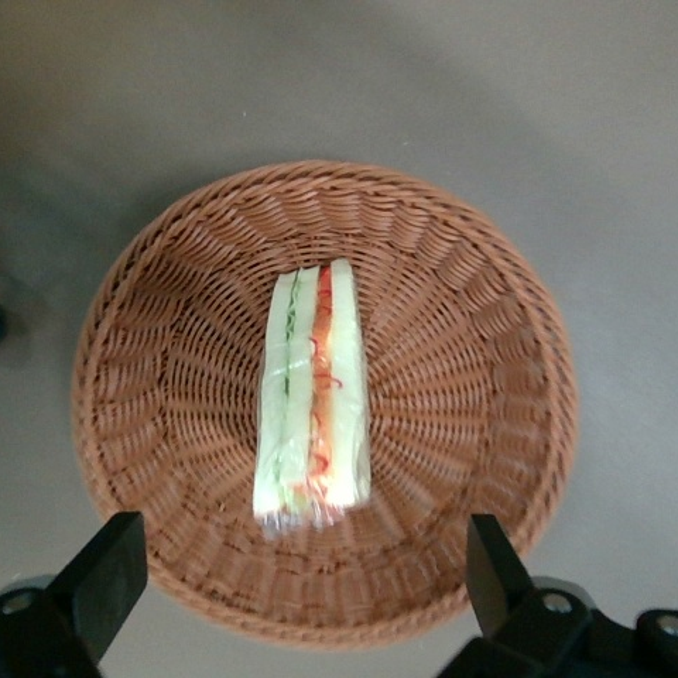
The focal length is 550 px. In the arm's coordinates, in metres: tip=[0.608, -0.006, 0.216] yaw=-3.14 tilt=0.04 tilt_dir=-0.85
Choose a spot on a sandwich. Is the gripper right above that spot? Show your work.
Sandwich: at (308, 401)
Where the gripper would land: (332, 419)
Error right in the image: about -0.013 m
Error up in the image: about 0.008 m
Image right, in the arm's axes = (cos(yaw), sin(yaw)) = (cos(-3.14), sin(-3.14)) = (-1.000, -0.002)
Image up, in the arm's axes = (-sin(yaw), cos(yaw)) = (0.002, -1.000)
Move = error right * image right + error up * image up = -0.013 * (-1.000, -0.002) + 0.008 * (0.002, -1.000) = (0.013, -0.008) m
New position = tip + move = (0.608, -0.006) + (0.013, -0.008) = (0.621, -0.014) m
Length of the move = sqrt(0.013^2 + (-0.008)^2) = 0.015 m
Lined up (within 0.02 m)? 0.015 < 0.02, so yes
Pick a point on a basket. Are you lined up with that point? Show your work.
Basket: at (461, 367)
Where the gripper would land: (332, 419)
Error right in the image: about 0.078 m
Error up in the image: about 0.013 m
Image right, in the arm's axes = (cos(yaw), sin(yaw)) = (cos(-3.14), sin(-3.14)) = (-1.000, -0.002)
Image up, in the arm's axes = (-sin(yaw), cos(yaw)) = (0.002, -1.000)
Move = error right * image right + error up * image up = 0.078 * (-1.000, -0.002) + 0.013 * (0.002, -1.000) = (-0.078, -0.013) m
New position = tip + move = (0.608, -0.006) + (-0.078, -0.013) = (0.530, -0.019) m
Length of the move = sqrt((-0.078)^2 + (-0.013)^2) = 0.079 m
Lined up (within 0.02 m)? 0.079 >= 0.02, so no
